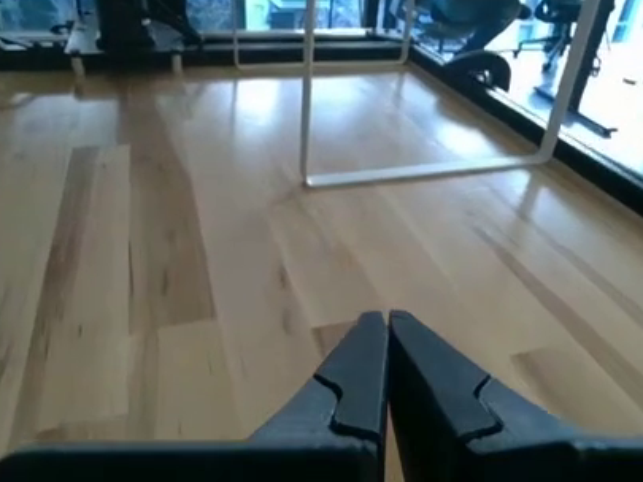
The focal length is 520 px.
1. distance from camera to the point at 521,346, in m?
0.262 metres
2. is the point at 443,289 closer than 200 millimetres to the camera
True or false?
false
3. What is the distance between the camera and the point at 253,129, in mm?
481 millimetres
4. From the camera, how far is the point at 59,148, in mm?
429 millimetres
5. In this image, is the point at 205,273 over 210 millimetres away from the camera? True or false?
true
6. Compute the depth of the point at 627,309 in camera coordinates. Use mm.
289 millimetres
